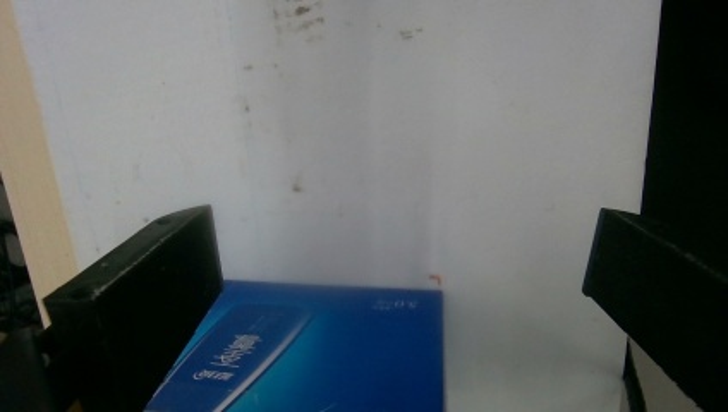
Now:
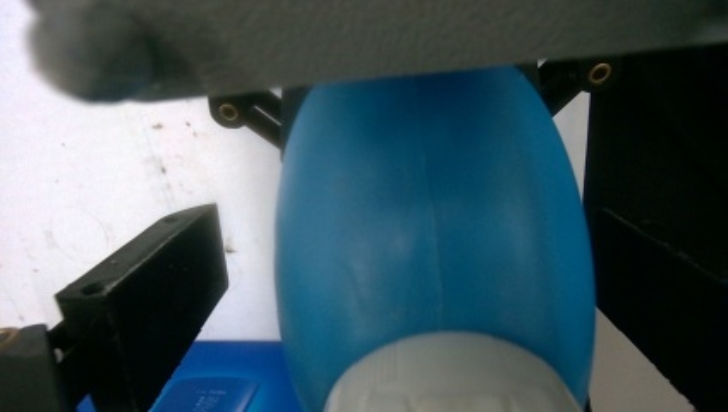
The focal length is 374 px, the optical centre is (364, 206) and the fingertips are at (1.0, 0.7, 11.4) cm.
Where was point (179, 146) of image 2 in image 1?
[264, 87]
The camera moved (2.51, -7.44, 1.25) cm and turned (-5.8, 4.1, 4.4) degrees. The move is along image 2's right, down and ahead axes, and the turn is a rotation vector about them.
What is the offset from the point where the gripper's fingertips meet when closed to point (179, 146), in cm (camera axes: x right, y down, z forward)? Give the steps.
Match in image 1: (264, 87)
Lens distortion: small
With the camera's turn undone = (264, 87) rotated by (5.8, -4.1, -4.4) degrees = (219, 50)
Shift in y = 50 − 146 = -96 px
Pixels from centre = 50 − 206 = -156 px
Depth = (focal length × move down − pixels from centre × move ahead) ÷ shift = (374 × (-7.44) − (-156) × 1.25) ÷ (-96) = (-2782.56 − (-195)) ÷ (-96) = -2587.56 ÷ (-96) = 27.0 cm
Right of the camera = (x − centre x) × depth ÷ focal length = (179 − 364) × 27.0 ÷ 374 = -13.4 cm
Down from the camera = (y − centre y) × depth ÷ focal length = (146 − 206) × 27.0 ÷ 374 = -4.3 cm
From the fingertips = (right, down, depth) − fingertips = (-13.4, -4.3, 27.0) − (1.0, 0.7, 11.4) = (-14.4, -5.0, 15.6) cm
Between the fingers? no
